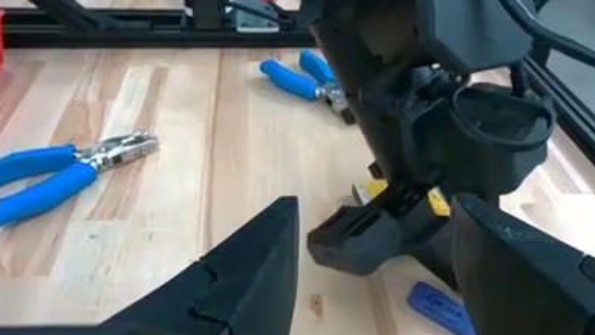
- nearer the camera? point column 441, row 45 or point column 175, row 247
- Pretty sure it's point column 441, row 45.
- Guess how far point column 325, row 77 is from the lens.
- It's about 54.1 centimeters away.
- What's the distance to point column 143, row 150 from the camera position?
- Approximately 44.7 centimeters.
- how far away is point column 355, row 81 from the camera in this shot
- Looks like 29.3 centimeters.
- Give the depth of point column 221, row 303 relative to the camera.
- Around 6.5 centimeters.
